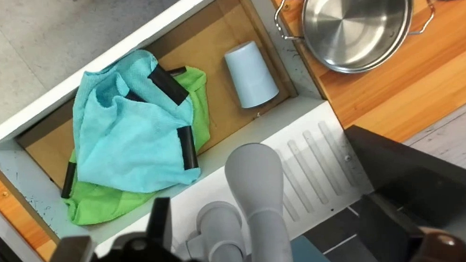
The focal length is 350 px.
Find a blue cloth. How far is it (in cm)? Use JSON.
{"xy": [127, 143], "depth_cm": 39.5}
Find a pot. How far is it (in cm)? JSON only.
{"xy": [355, 29], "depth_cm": 32.0}
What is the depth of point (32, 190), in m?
0.402
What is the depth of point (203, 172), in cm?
38.4
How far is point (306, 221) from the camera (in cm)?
38.3
